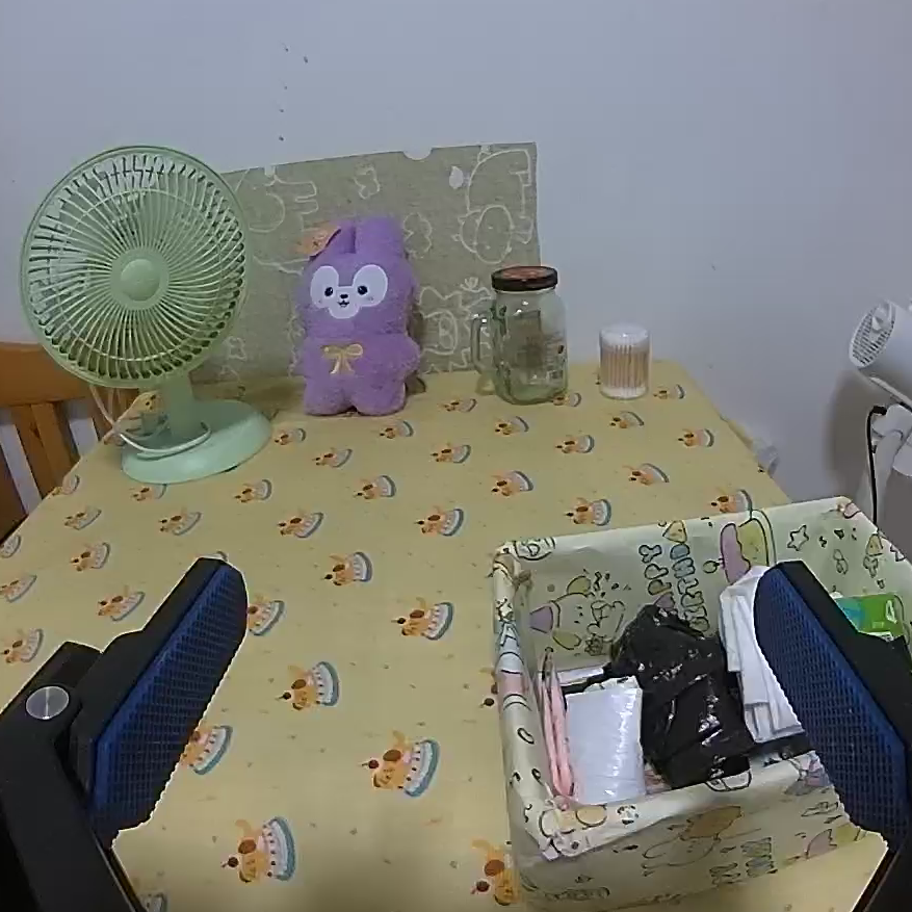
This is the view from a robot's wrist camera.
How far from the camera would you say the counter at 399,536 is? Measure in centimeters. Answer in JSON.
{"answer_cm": 48.3}
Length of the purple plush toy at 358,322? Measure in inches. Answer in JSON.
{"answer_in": 8.9}
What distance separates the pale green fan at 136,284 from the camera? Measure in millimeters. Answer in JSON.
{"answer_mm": 465}
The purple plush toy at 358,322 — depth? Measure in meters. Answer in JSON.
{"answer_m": 0.678}
